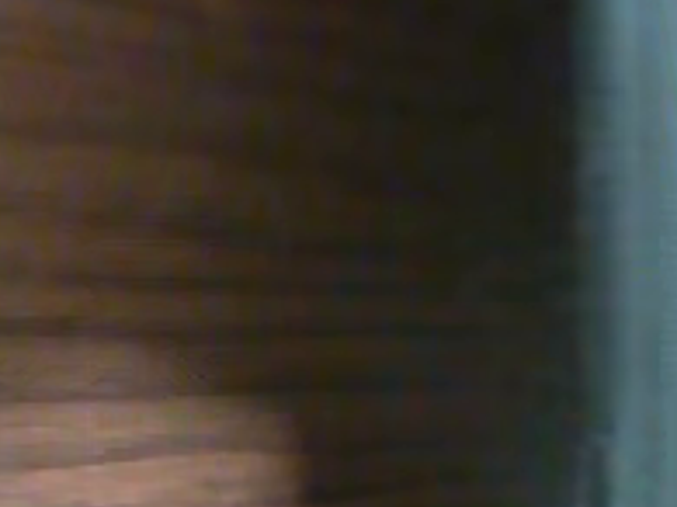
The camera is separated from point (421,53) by 140 mm.
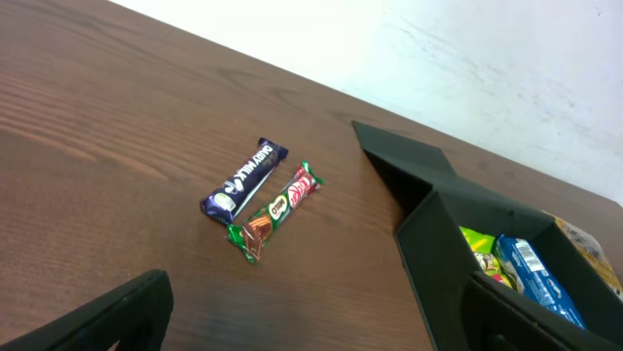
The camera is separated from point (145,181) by 288 mm.
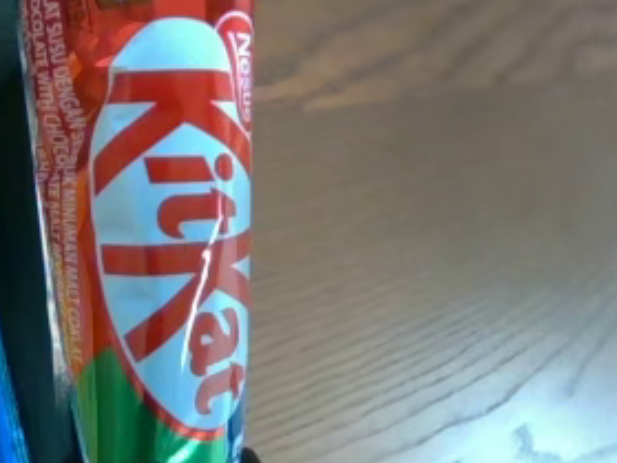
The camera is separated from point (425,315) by 372 mm.
